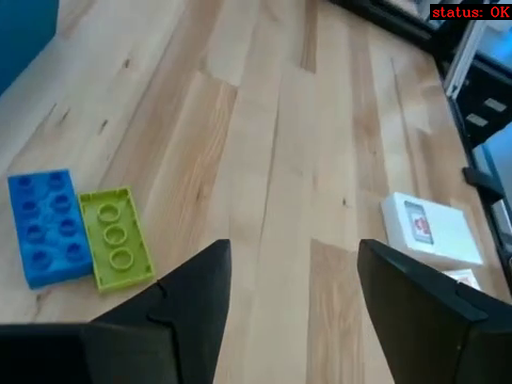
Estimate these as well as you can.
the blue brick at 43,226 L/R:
Left.
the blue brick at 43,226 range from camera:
18.9 centimetres.
